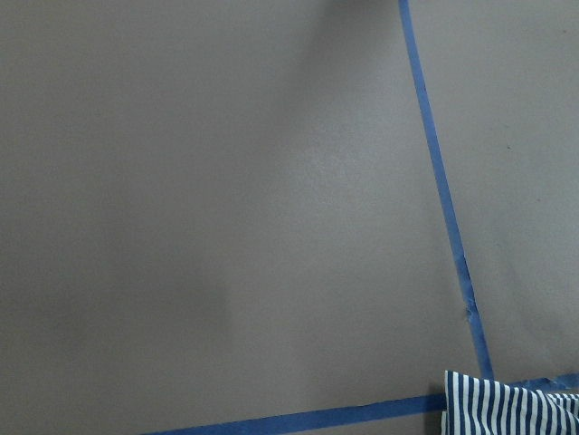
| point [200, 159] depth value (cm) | 28.6 |
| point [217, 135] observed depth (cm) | 29.5 |
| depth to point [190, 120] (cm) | 29.3 |
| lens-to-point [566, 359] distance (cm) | 30.5 |
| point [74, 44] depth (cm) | 28.9 |
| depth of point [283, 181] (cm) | 29.5 |
